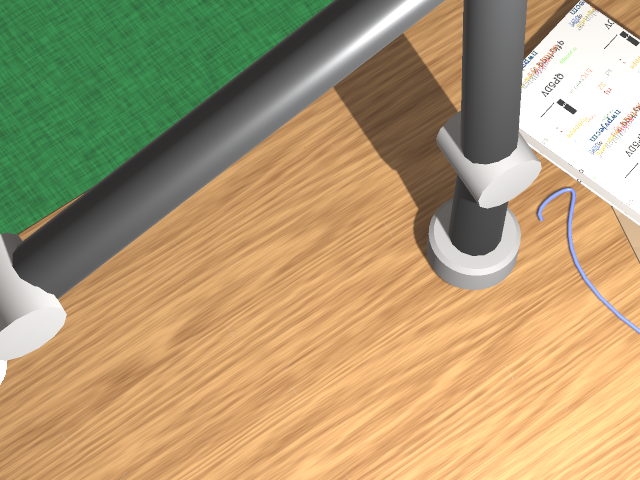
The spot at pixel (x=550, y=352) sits 216 cm from the camera.
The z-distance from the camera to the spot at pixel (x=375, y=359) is 215 cm.
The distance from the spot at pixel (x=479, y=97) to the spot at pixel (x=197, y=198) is 37 cm.
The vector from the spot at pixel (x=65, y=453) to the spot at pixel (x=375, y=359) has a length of 26 cm.
